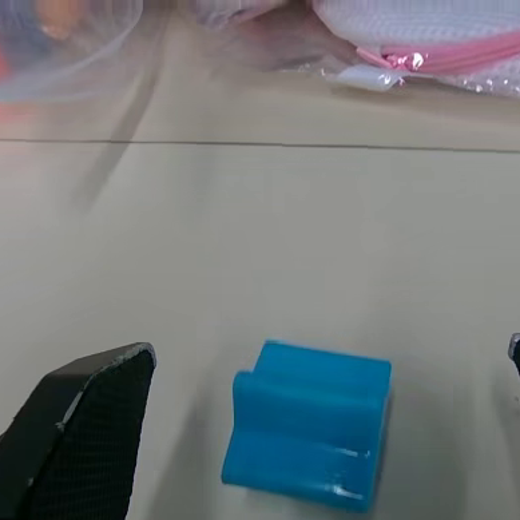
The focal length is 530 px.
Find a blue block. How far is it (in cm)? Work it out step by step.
Location: (309, 425)
Edge pixels: (233, 412), (384, 438)
Span in the image = sqrt((384 - 233)^2 + (438 - 412)^2) = 153 px
Actual span ≈ 3.1 cm
Distance from the camera = focal length * actual span / span in the image = 530 * 3.1 / 153 = 10.7 cm
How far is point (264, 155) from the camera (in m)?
0.191
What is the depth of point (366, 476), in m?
0.102
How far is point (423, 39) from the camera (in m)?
0.172
